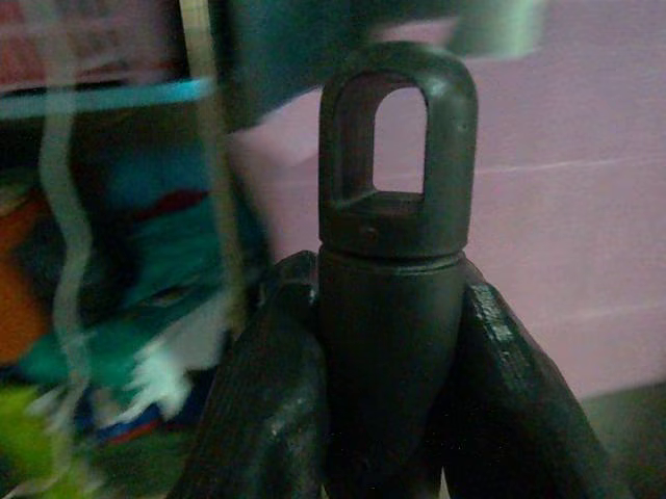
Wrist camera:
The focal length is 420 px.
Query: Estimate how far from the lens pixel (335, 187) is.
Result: 6.4cm
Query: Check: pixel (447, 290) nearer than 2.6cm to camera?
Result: nope
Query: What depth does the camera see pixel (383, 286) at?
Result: 5.9cm
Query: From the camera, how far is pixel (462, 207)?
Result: 6.0cm
